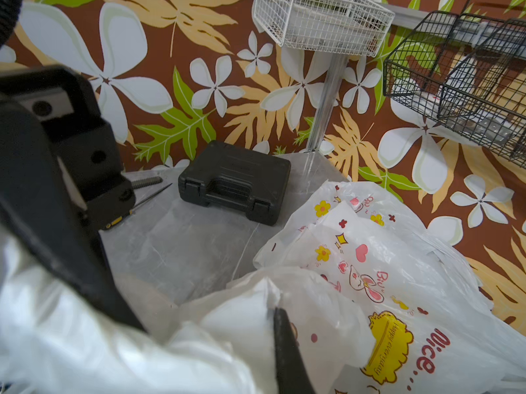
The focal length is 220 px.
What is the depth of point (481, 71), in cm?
39.8
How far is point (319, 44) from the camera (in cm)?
45.2
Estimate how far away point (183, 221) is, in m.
0.476
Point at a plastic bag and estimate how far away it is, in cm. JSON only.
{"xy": [354, 236], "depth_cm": 41.3}
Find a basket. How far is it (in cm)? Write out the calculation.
Pixel: (343, 25)
Edge pixels: (254, 17), (389, 28)
Apparent size = √((389 − 254)² + (28 − 17)²) = 135 px
Physical size ≈ 30.0 cm
Depth = focal length × physical size ÷ apparent size = 220 × 30.0 ÷ 135 = 48.9 cm
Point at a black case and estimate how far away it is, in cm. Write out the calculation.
Pixel: (237, 178)
Edge pixels: (187, 167), (284, 194)
Apparent size = √((284 − 187)² + (194 − 167)²) = 101 px
Physical size ≈ 22.6 cm
Depth = focal length × physical size ÷ apparent size = 220 × 22.6 ÷ 101 = 49.2 cm
